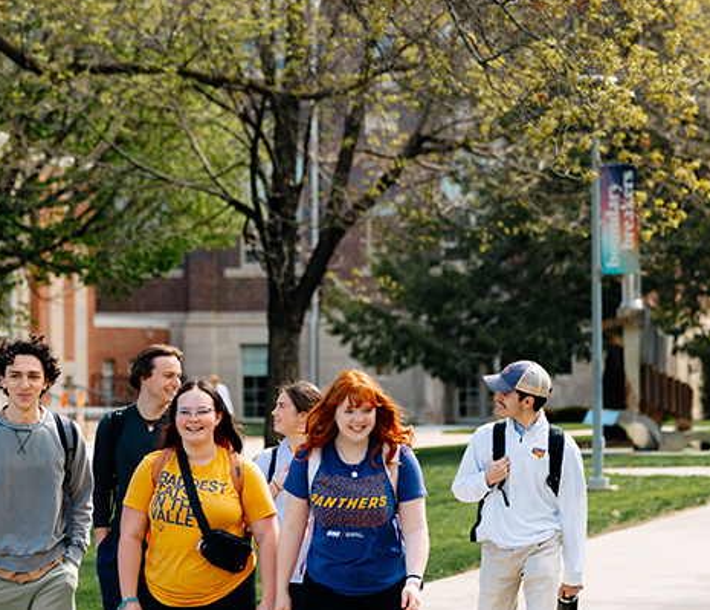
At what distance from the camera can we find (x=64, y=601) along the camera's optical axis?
1139 cm

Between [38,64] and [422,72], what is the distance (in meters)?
5.47

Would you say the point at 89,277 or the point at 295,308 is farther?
the point at 89,277

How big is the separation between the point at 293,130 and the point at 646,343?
22.8m

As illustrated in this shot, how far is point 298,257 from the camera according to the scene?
43.5m

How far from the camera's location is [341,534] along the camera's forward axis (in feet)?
35.3

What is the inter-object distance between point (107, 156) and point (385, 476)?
120 ft

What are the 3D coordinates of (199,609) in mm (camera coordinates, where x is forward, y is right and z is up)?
(11032, -618, -1206)

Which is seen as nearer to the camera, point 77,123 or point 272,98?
point 272,98

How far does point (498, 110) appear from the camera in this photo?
31.0 meters

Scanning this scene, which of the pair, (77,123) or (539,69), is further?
(77,123)

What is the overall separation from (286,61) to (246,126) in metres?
10.1

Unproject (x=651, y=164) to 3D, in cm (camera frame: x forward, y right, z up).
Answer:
(3723, 395, 187)

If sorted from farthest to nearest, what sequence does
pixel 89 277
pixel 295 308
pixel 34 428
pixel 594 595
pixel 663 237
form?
pixel 663 237
pixel 89 277
pixel 295 308
pixel 594 595
pixel 34 428

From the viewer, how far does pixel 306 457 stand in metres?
11.0

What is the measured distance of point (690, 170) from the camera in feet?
99.7

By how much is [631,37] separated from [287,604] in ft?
51.3

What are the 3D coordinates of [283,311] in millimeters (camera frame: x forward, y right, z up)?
(39808, -1026, -87)

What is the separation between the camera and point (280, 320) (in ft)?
131

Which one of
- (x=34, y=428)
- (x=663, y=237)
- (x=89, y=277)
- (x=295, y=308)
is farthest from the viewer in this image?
(x=663, y=237)

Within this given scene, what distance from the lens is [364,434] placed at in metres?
10.9

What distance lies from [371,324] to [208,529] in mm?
61395

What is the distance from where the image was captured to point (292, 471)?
1104cm
